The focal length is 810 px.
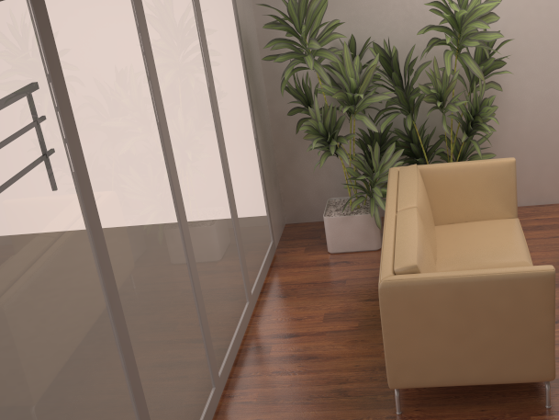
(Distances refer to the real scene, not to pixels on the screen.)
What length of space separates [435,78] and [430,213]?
107cm

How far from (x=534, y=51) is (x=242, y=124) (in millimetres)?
2354

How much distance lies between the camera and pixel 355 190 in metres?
6.31

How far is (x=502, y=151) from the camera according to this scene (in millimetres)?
6532

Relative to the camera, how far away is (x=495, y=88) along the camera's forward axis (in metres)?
6.11

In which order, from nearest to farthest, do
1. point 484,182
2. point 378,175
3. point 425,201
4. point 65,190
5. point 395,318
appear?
1. point 65,190
2. point 395,318
3. point 425,201
4. point 484,182
5. point 378,175

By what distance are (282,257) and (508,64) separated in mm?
2321

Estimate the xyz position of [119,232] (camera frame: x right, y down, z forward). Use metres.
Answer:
(-0.66, 0.09, 3.42)

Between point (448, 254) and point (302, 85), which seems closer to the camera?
point (448, 254)

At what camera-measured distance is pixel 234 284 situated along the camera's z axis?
17.0 ft

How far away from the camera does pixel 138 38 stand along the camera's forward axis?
384cm

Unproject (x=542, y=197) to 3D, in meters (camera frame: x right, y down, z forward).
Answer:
(2.19, -0.11, 6.62)

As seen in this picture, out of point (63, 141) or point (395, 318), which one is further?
point (395, 318)

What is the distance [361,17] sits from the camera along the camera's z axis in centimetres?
633

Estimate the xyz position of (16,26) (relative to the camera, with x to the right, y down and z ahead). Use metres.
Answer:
(-0.85, -0.60, 2.73)

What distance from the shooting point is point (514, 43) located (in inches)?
245

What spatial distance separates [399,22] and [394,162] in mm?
1151

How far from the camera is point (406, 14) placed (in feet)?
20.6

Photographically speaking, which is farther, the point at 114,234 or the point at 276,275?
the point at 276,275

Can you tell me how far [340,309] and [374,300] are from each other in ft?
0.78

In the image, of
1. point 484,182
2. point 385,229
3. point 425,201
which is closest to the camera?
point 385,229

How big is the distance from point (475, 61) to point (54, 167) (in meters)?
3.87

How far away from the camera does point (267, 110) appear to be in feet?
21.9
